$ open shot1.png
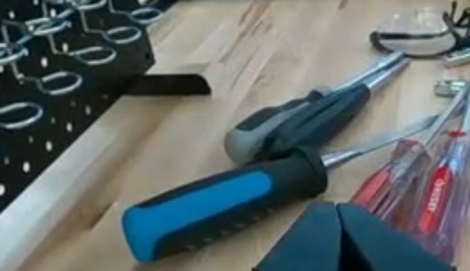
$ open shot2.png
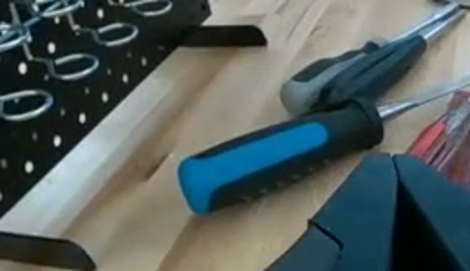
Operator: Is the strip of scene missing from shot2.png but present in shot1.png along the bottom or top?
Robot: top
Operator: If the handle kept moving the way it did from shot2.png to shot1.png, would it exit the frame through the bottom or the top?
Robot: the bottom
